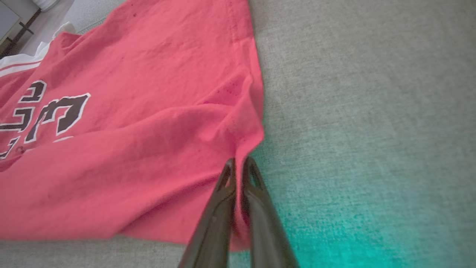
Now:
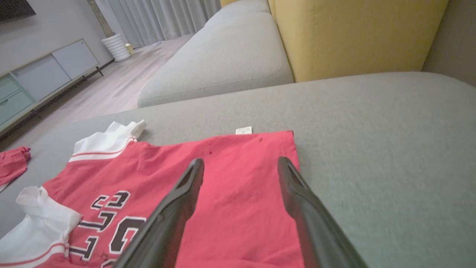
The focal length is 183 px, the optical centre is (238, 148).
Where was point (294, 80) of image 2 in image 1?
out of view
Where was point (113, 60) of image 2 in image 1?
[40, 10]
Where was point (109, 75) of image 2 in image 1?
[40, 29]
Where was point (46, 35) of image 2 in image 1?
out of view
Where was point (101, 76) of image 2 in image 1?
[31, 34]
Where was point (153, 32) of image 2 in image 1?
out of view
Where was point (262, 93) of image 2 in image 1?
out of view
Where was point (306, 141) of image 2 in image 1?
[288, 23]
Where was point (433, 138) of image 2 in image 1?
out of view
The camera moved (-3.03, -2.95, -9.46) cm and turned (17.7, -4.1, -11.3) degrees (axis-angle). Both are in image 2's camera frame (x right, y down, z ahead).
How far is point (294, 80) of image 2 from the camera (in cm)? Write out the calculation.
Match in image 1: out of view, so can't triangulate
Depth by eye ≈ 61.3 cm
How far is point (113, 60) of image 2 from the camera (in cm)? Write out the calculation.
Match in image 1: (40, 10)
Lens distortion: too large to triangulate
Depth by eye ≈ 308.4 cm
